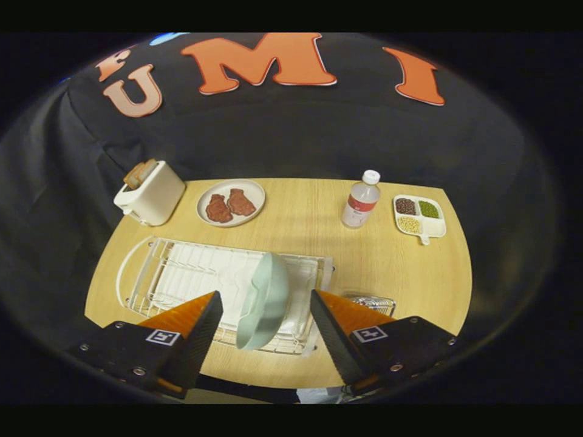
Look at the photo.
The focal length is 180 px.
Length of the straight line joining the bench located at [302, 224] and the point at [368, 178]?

22.1cm

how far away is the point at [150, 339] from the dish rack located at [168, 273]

46.7cm

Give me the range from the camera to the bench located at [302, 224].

50.9cm

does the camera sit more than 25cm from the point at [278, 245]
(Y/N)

Y

